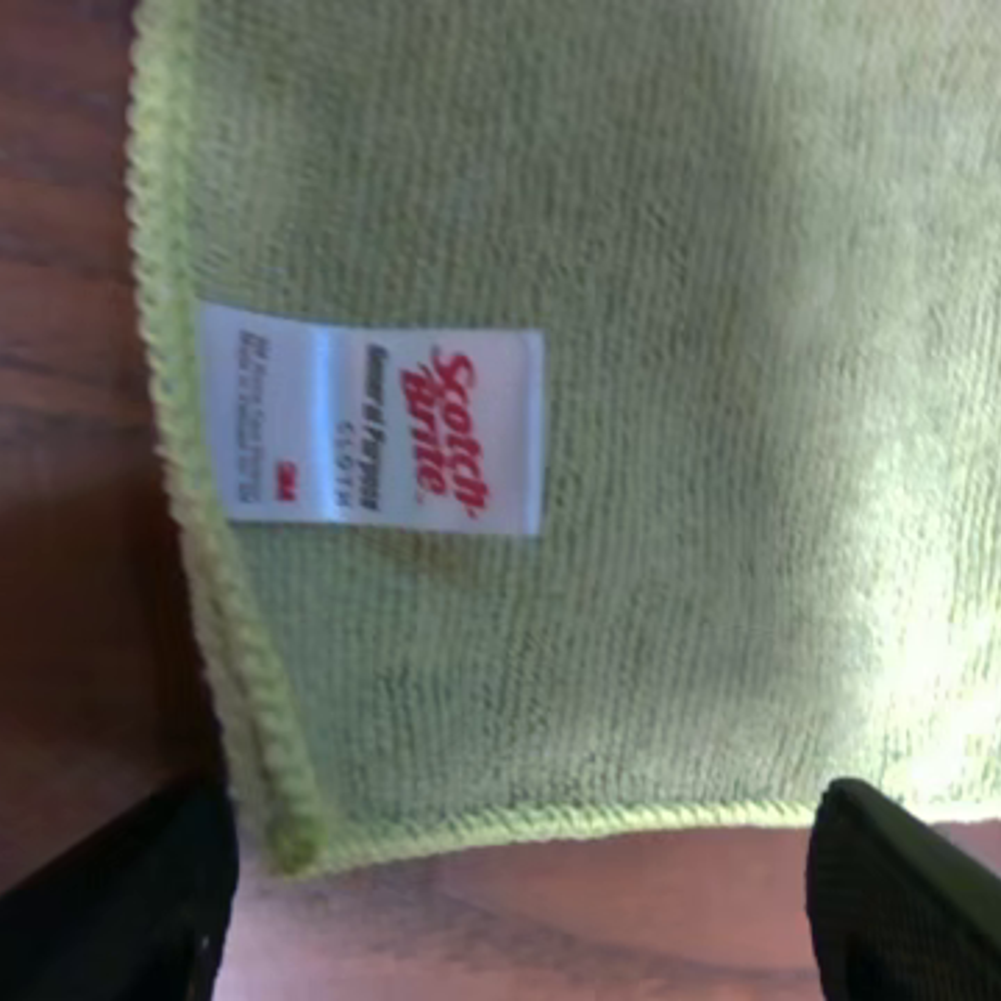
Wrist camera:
Report the depth value at the green cloth at (941, 259). In centimeters, please. Tell me briefly.
Answer: Measured from the camera, the green cloth at (941, 259) is 12.3 cm away.
will need to grip the white tag at (373, 426), how wide is it
In centimeters, please. Tell me briefly.
Answer: The white tag at (373, 426) is roughly 2.1 cm across.
Give me a length estimate for the white tag at (373, 426). In centimeters, please. Tell me briefly.
Answer: Taking its longest dimension, the white tag at (373, 426) measures about 3.4 cm.
